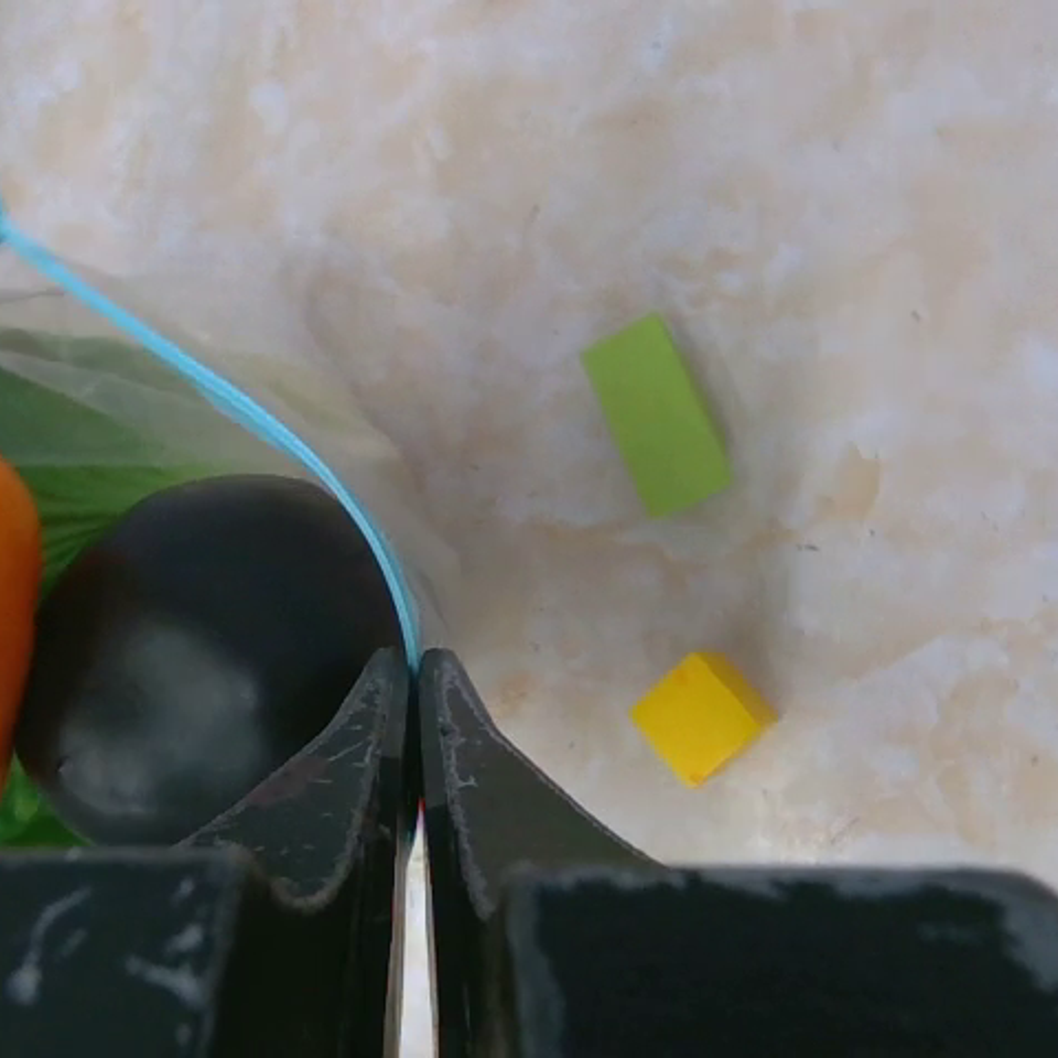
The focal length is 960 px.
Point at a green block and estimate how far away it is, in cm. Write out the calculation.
Pixel: (666, 435)
Endpoints: (620, 330), (696, 501)
Size in pixels = sqrt((696 - 620)^2 + (501 - 330)^2) = 187 px
True size ≈ 5.3 cm
Depth = focal length * true size / size in pixels = 960 * 5.3 / 187 = 27.2 cm
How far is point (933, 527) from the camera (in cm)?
24.0
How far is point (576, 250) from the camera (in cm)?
29.6
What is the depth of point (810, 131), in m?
0.26
